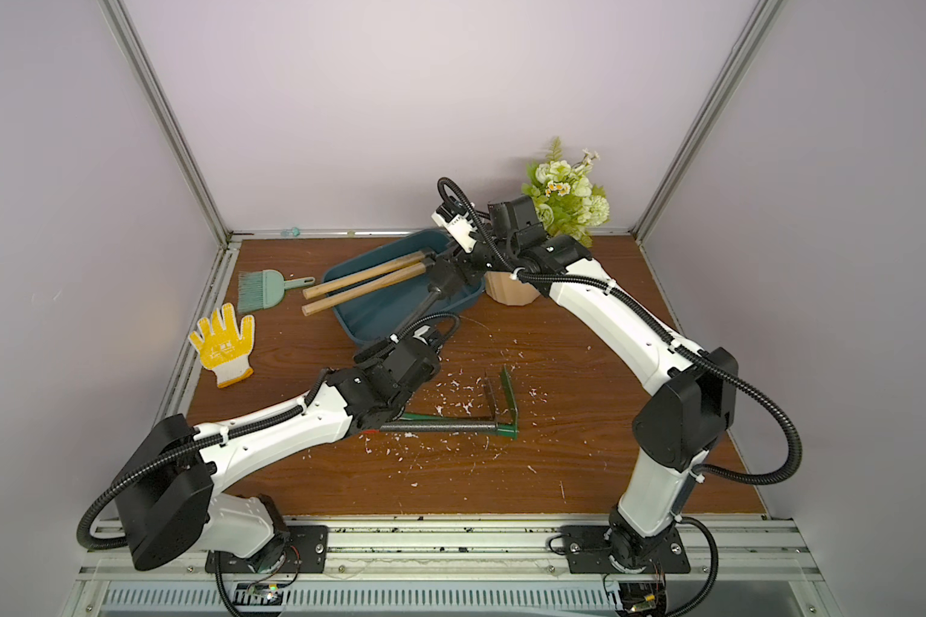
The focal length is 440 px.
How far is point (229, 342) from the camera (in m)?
1.01
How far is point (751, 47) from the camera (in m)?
0.84
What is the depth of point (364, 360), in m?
0.73
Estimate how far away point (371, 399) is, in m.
0.58
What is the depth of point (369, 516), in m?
0.80
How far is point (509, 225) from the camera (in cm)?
64.4
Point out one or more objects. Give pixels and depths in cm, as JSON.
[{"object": "yellow white work glove", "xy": [225, 350], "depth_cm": 100.1}, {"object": "aluminium front rail frame", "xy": [362, 552], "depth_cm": 76.5}]
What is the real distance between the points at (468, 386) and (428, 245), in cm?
38.8
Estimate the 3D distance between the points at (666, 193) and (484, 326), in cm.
58.9
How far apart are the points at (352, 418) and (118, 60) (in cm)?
83.7
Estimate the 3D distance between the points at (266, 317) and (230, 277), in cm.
17.7
